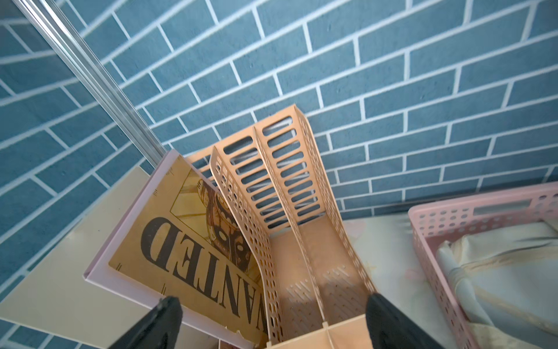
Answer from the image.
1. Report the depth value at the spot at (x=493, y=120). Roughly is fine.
About 307mm
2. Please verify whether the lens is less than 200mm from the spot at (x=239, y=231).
No
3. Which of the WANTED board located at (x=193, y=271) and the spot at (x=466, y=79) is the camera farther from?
The spot at (x=466, y=79)
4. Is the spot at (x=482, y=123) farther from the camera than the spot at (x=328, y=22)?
Yes
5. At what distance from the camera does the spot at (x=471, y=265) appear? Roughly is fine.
About 300mm
